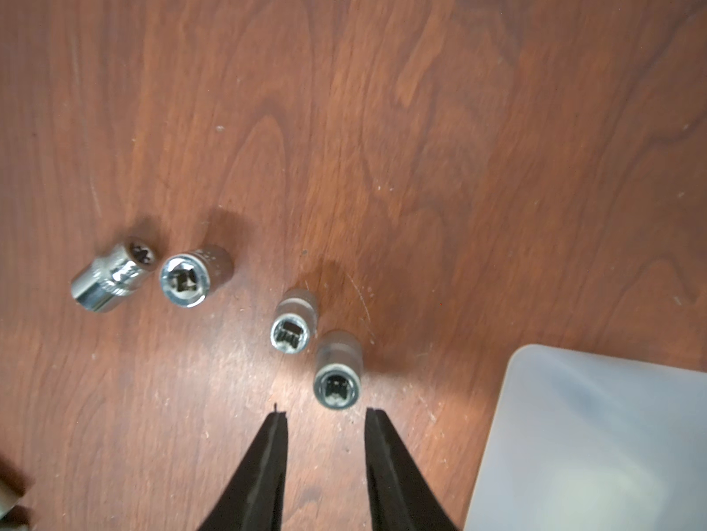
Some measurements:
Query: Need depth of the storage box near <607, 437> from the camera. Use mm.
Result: 129 mm
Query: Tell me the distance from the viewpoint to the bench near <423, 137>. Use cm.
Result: 10.5 cm
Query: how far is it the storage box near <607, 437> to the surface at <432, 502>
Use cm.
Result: 10.9 cm
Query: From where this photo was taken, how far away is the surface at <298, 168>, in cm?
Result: 10.3 cm
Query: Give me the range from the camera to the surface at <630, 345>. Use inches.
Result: 4.9 in
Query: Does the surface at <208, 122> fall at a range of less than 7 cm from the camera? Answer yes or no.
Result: no
